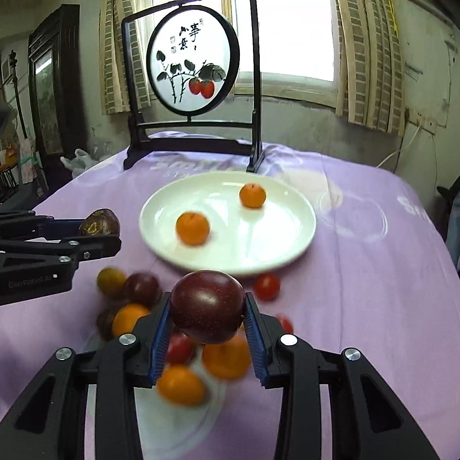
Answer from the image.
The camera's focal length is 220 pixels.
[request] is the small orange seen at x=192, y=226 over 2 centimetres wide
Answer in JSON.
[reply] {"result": true}
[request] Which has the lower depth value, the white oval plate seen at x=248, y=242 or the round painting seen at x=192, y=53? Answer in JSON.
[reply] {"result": "white oval plate"}
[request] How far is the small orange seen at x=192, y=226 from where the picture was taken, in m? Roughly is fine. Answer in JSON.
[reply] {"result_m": 0.28}
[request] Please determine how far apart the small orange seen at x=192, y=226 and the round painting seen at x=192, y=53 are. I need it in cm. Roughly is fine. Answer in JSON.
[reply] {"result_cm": 41}
